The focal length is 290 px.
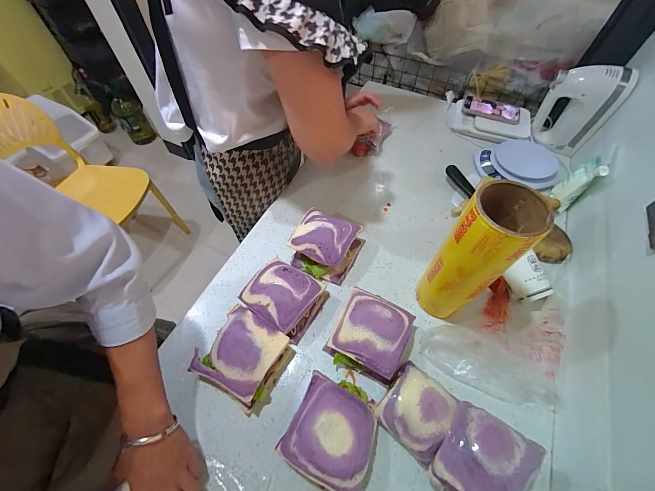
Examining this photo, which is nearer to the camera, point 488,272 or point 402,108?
point 488,272

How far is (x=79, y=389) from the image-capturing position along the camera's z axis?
1.214ft

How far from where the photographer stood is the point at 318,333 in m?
0.512

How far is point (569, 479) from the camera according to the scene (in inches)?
14.91

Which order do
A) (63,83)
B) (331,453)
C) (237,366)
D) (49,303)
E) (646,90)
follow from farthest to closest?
1. (63,83)
2. (646,90)
3. (237,366)
4. (331,453)
5. (49,303)

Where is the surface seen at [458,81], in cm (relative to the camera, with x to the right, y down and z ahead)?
(42.8, -53.3, 94.1)

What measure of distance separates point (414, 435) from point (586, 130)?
2.630 ft

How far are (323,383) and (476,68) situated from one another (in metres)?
1.008

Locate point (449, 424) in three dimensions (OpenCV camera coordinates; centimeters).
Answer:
(16.5, 24.2, 38.9)

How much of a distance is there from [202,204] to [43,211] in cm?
153.8

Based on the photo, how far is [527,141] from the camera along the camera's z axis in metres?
0.725

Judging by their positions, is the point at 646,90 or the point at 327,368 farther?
the point at 646,90

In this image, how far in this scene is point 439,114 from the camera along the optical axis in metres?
0.842

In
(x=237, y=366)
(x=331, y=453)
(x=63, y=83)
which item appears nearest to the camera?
(x=331, y=453)

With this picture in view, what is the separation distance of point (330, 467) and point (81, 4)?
240.5 centimetres

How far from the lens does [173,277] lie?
1494 millimetres

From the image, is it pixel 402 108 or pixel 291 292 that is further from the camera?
pixel 402 108

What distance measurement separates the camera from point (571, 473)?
0.382m

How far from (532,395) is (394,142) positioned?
2.066ft

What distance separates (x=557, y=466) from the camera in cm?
39.9

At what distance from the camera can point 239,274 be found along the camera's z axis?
22.59 inches

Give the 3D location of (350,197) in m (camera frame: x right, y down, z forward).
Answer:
(0.055, -0.113, 0.681)

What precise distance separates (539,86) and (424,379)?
2.977ft
